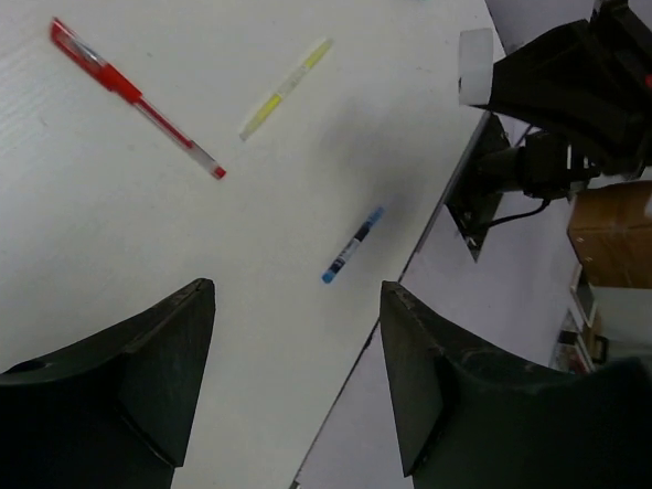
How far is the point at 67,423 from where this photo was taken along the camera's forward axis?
0.06m

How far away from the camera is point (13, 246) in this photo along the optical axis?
0.821 ft

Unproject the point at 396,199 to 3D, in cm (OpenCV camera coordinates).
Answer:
(8.2, -5.3, 51.0)

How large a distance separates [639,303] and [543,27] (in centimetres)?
75.6

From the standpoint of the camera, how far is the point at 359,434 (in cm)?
46.6

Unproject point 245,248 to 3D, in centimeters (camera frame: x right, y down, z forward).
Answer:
(-6.8, 0.4, 36.6)

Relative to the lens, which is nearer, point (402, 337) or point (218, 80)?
point (402, 337)

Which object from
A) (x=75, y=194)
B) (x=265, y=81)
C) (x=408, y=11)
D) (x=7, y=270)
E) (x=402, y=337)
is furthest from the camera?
(x=408, y=11)

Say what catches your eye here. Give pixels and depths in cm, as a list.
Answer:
- table [297, 305]: 40.6 cm

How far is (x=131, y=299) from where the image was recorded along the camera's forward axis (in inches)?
11.80

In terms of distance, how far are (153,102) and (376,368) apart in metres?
0.35

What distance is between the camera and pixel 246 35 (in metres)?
0.36

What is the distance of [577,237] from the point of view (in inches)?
35.64

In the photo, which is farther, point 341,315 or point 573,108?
point 341,315

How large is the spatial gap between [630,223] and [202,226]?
81.2 centimetres

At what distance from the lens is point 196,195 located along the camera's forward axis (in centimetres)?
33.4

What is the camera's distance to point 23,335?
0.25 m

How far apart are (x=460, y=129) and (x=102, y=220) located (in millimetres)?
494
